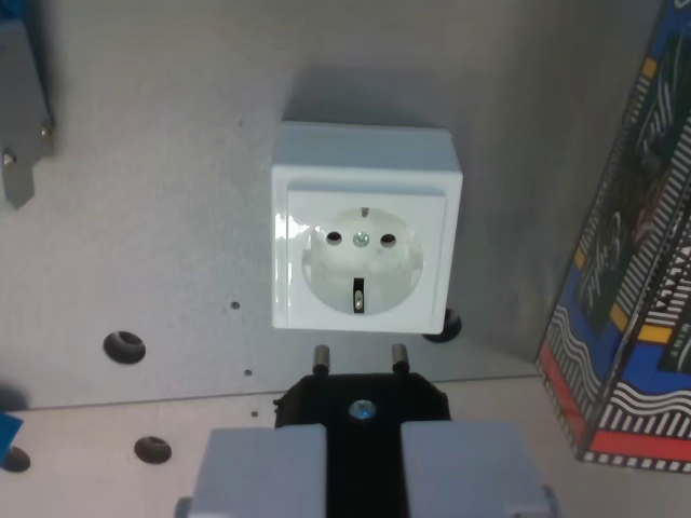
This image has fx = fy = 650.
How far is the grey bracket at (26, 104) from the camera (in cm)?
21.8
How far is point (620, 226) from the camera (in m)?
0.231
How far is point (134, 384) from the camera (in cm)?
29.9
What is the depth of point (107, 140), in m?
0.246
